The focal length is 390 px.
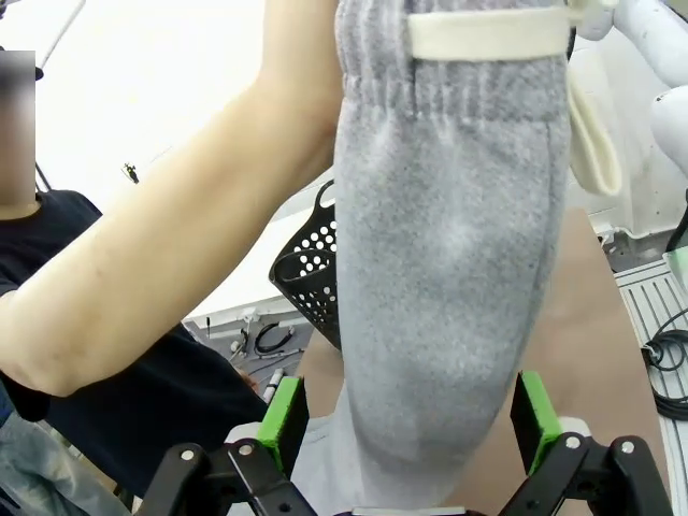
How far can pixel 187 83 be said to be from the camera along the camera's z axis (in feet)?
5.413

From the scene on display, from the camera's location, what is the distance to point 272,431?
10.6cm

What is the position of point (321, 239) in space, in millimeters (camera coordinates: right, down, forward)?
(-42, -46, 758)

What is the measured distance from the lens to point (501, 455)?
1.302 ft

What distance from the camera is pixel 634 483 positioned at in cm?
6.5

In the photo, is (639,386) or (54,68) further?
(54,68)

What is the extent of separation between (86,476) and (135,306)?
1878 mm

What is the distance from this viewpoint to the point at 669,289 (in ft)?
1.883

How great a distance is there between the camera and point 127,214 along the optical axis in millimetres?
174

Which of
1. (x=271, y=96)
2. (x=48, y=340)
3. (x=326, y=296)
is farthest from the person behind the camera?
(x=326, y=296)

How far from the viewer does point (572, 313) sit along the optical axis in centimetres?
50.7

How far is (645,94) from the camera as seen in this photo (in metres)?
1.150

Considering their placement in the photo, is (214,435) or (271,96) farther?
(214,435)

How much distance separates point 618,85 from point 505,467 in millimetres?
1550

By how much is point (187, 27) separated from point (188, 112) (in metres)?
0.440

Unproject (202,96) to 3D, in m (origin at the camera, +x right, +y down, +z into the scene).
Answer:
(-0.680, -0.805, 1.683)

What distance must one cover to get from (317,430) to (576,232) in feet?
1.894

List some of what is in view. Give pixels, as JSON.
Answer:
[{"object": "basket", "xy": [313, 270]}, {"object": "grey cloth", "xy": [446, 270]}]
